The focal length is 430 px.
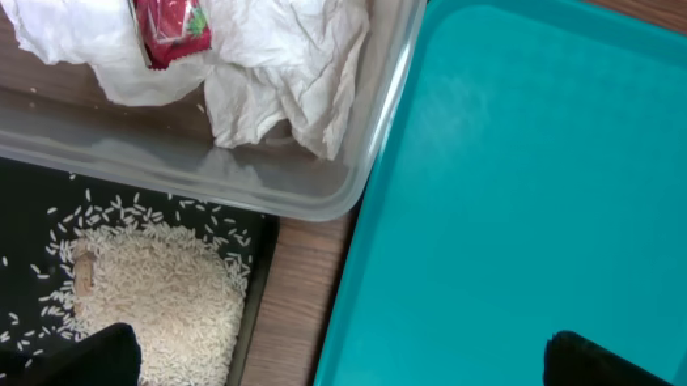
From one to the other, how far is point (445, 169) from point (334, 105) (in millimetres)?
99

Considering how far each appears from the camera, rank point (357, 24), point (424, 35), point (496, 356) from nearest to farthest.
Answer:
point (357, 24) → point (424, 35) → point (496, 356)

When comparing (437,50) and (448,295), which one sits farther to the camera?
(448,295)

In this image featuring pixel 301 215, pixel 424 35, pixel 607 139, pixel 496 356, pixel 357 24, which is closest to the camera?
pixel 301 215

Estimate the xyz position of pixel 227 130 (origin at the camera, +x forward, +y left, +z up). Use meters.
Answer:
(0.253, 0.069, 0.037)

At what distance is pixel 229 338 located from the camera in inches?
11.38

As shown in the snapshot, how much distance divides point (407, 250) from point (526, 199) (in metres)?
0.090

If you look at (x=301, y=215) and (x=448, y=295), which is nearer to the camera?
(x=301, y=215)

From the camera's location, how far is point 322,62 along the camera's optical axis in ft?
0.762

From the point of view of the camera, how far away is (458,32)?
0.268 m

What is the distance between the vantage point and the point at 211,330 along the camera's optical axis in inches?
11.26

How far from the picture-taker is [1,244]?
262mm

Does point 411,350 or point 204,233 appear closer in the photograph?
point 204,233

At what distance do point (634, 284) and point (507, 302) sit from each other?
0.101 m

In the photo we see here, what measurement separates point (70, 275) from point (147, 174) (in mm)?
146

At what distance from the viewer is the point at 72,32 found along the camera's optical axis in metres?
0.229

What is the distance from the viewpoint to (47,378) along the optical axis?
6.7cm

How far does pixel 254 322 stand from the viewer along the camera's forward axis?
289 mm

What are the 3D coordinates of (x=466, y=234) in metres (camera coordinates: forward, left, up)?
(0.294, -0.085, -0.029)

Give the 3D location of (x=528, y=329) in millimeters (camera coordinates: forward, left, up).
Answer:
(314, -138, -101)

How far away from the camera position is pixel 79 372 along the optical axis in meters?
0.074

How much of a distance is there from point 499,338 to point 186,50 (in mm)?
284

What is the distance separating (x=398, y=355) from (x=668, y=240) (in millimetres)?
218
